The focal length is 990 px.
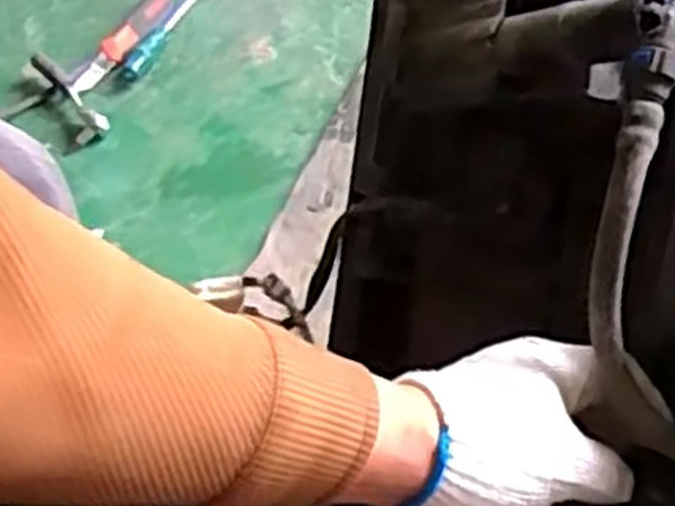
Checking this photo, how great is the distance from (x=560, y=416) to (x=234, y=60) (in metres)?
0.74

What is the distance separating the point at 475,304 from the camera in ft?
2.08

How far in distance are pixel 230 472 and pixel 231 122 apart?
0.68 metres

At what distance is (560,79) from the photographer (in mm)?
505

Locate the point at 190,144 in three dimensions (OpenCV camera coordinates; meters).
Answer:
(-0.151, -0.113, 1.015)

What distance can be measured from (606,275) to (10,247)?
10.19 inches

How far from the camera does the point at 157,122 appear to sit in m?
1.05

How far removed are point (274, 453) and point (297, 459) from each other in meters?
0.01

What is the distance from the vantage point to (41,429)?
1.149 ft

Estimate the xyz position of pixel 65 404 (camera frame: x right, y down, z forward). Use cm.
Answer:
(-9.4, 5.2, 35.3)

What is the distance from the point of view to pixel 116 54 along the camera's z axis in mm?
1092

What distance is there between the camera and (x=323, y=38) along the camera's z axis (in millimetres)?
1111

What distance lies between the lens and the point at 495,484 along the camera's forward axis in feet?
1.45

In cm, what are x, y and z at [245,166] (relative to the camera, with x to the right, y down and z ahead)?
(-9.1, -8.7, 98.5)

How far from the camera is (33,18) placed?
1.18 metres

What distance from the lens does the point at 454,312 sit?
64.0cm
